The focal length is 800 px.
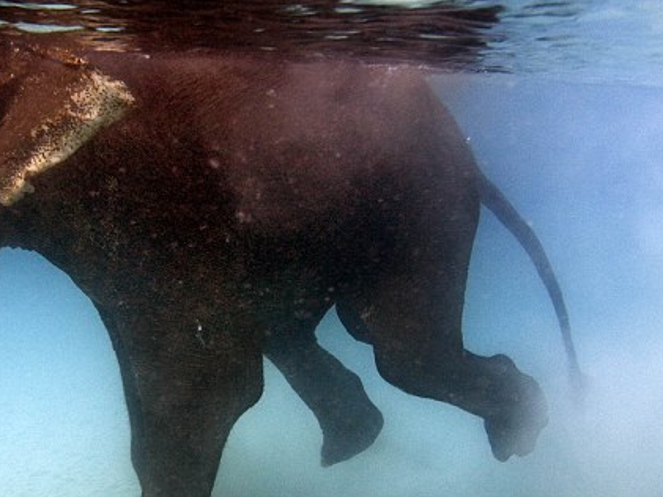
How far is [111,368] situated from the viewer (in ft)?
75.8

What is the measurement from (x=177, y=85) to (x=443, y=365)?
2.52 meters

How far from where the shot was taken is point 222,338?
476 cm

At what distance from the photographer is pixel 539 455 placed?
31.8 ft

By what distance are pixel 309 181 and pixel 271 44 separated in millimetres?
2941

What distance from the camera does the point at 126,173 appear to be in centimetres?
453

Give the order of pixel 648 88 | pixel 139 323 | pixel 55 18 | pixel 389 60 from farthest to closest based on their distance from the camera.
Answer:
pixel 648 88 > pixel 389 60 > pixel 55 18 > pixel 139 323

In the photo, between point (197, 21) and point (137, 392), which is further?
point (197, 21)

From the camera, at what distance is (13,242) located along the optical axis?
4875 millimetres

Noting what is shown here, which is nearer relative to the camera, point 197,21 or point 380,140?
point 380,140

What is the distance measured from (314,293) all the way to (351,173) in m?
0.78

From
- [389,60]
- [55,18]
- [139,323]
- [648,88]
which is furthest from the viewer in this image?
[648,88]

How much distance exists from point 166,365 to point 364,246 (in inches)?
57.3

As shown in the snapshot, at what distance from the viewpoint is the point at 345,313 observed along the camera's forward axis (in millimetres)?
5627

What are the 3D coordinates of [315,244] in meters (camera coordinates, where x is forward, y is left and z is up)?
(4.92, 0.11, 0.01)

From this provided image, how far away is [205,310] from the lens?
4704mm

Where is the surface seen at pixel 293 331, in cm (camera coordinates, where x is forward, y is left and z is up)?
(559, 27, -58)

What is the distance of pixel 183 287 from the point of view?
184 inches

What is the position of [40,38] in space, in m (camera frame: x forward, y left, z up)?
(7.04, 2.59, 1.86)

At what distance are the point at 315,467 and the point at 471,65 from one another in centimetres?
503

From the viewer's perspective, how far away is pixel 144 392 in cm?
474

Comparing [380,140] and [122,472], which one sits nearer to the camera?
[380,140]

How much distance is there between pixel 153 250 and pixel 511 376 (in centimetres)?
289
